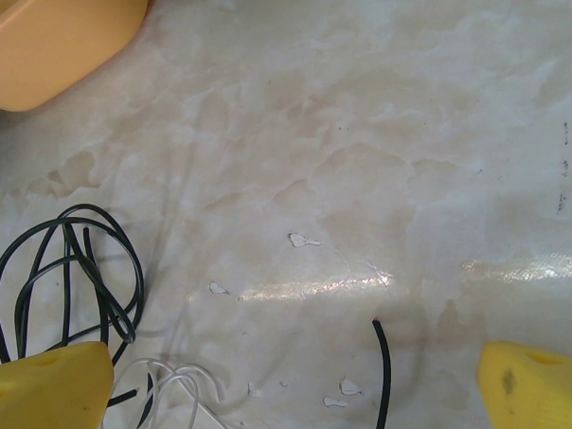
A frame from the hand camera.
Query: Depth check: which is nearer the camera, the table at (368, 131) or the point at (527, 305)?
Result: The point at (527, 305)
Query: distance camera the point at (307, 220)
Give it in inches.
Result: 7in
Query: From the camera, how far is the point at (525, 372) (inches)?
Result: 3in
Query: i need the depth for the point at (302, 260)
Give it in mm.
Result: 184mm
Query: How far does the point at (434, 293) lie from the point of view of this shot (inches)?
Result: 6in
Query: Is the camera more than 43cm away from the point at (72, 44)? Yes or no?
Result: No
